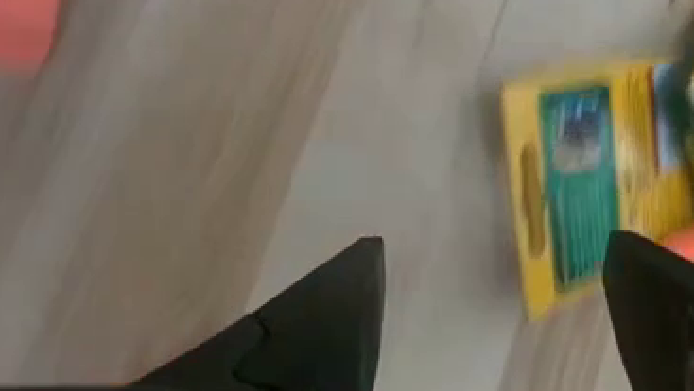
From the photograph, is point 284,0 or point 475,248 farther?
point 475,248

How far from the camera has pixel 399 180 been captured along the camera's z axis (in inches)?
6.52

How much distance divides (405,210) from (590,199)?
6.3cm

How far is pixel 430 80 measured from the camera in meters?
0.167

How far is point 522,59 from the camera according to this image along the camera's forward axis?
18.2cm

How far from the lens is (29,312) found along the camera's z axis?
5.12 inches

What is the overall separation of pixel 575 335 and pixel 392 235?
0.277 feet

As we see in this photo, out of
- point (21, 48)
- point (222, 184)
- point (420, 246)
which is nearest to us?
point (21, 48)

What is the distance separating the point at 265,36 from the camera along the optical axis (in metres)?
0.145

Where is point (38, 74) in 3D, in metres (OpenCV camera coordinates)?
(-0.058, -0.023, 0.126)

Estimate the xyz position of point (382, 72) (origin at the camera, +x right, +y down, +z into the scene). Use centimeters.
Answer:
(1.0, -3.2, 16.0)

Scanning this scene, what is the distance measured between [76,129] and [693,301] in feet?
0.378

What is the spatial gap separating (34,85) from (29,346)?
0.165 feet

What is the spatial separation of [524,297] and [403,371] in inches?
1.83

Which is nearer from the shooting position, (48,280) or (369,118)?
(48,280)

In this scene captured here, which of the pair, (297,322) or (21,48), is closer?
(297,322)

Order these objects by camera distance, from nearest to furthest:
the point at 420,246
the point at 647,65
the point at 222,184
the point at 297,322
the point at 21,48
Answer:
1. the point at 297,322
2. the point at 21,48
3. the point at 222,184
4. the point at 420,246
5. the point at 647,65

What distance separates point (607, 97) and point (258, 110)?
11.2cm

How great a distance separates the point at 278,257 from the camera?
152 mm

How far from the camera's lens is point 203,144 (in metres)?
0.142

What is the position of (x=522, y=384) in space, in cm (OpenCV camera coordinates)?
(5.6, 6.1, 19.4)

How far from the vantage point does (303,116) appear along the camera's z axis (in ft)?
0.498

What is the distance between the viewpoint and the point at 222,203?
0.145m
